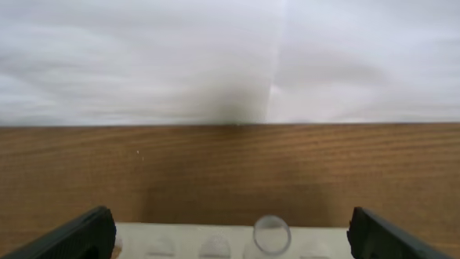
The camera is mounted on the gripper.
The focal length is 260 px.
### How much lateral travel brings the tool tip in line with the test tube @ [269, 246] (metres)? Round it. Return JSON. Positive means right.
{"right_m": 0.02}

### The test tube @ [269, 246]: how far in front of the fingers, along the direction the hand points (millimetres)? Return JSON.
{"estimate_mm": 25}

